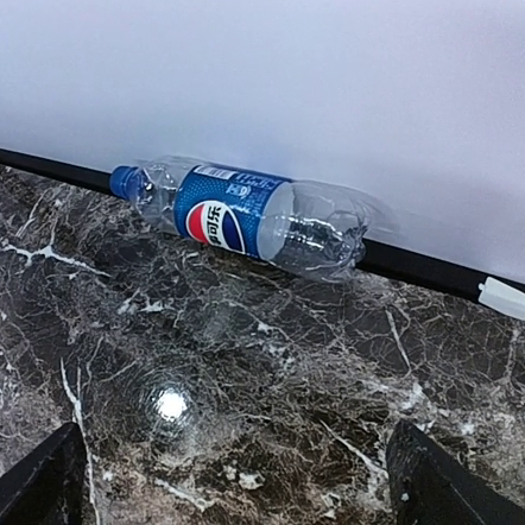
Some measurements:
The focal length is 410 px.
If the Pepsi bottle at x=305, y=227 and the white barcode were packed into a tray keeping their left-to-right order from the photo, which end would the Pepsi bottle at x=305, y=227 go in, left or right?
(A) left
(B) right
(B) right

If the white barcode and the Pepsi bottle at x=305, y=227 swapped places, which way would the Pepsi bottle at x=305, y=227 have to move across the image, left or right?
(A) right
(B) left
(B) left

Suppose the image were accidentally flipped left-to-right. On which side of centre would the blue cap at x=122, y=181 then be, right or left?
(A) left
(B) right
(B) right

